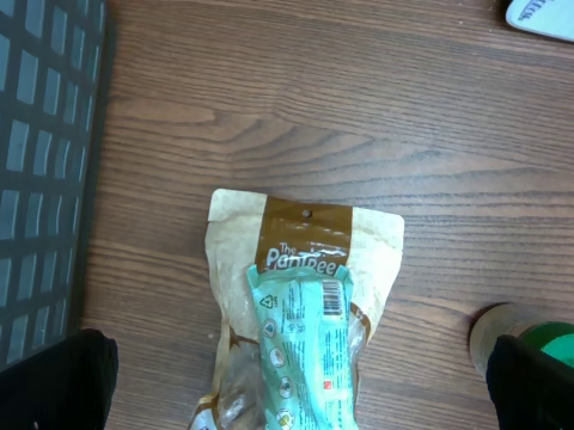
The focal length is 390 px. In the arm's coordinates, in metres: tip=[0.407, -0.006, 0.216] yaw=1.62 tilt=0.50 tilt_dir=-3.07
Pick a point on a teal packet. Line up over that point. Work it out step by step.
Teal packet: at (303, 296)
Where the gripper would land: (298, 273)
Offset right in the image ≈ 0.004 m
Offset up in the image ≈ -0.015 m
Image right, in the arm's axes = (cos(yaw), sin(yaw)) = (cos(1.62), sin(1.62)) = (-0.049, 0.999)
Image up, in the arm's axes = (-sin(yaw), cos(yaw)) = (-0.999, -0.049)
Move = offset right × image right + offset up × image up = 0.004 × (-0.049, 0.999) + (-0.015) × (-0.999, -0.049) = (0.015, 0.005) m
Target = tip + move = (0.407, -0.006) + (0.015, 0.005) = (0.422, -0.001) m
Distance to move = √(0.015² + 0.005²) = 0.016 m
Already lined up (within 0.02 m)? 0.016 < 0.02, so yes
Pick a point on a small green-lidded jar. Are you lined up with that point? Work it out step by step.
Small green-lidded jar: at (566, 341)
Where the gripper would land: (298, 273)
Offset right in the image ≈ 0.160 m
Offset up in the image ≈ -0.033 m
Image right, in the arm's axes = (cos(yaw), sin(yaw)) = (cos(1.62), sin(1.62)) = (-0.049, 0.999)
Image up, in the arm's axes = (-sin(yaw), cos(yaw)) = (-0.999, -0.049)
Move = offset right × image right + offset up × image up = 0.160 × (-0.049, 0.999) + (-0.033) × (-0.999, -0.049) = (0.025, 0.161) m
Target = tip + move = (0.407, -0.006) + (0.025, 0.161) = (0.432, 0.155) m
Distance to move = √(0.025² + 0.161²) = 0.163 m
Lined up (within 0.02 m)? 0.163 ≥ 0.02, so no
